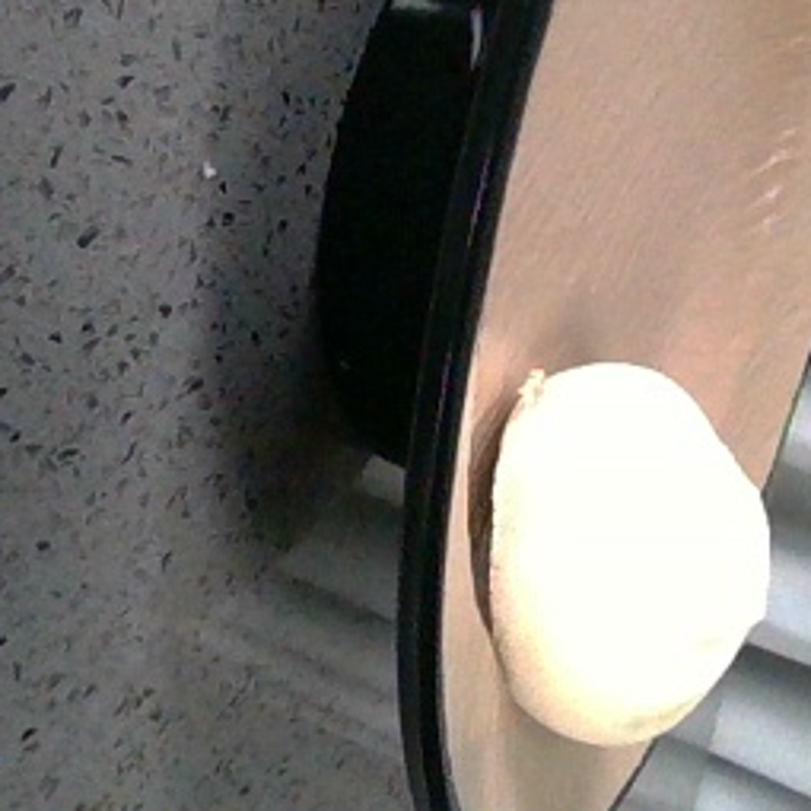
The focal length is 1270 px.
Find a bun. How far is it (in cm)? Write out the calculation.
Position in the image: (628, 548)
Endpoints: (628, 364), (628, 745)
Apparent size = 745 - 364 = 381 px
Real size ≈ 5.5 cm
Depth = focal length * real size / apparent size = 1270 * 5.5 / 381 = 18.3 cm
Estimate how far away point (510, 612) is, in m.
0.178
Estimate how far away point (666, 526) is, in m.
0.178
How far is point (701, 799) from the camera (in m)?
0.725
